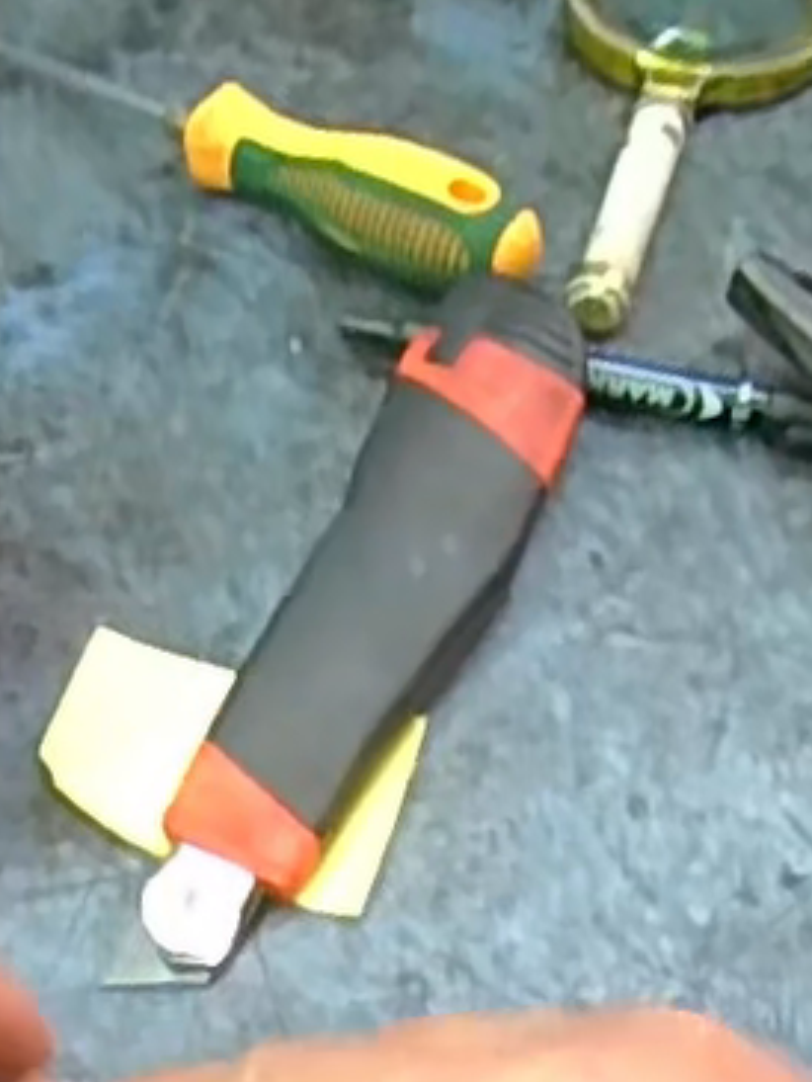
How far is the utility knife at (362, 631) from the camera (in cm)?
37.1
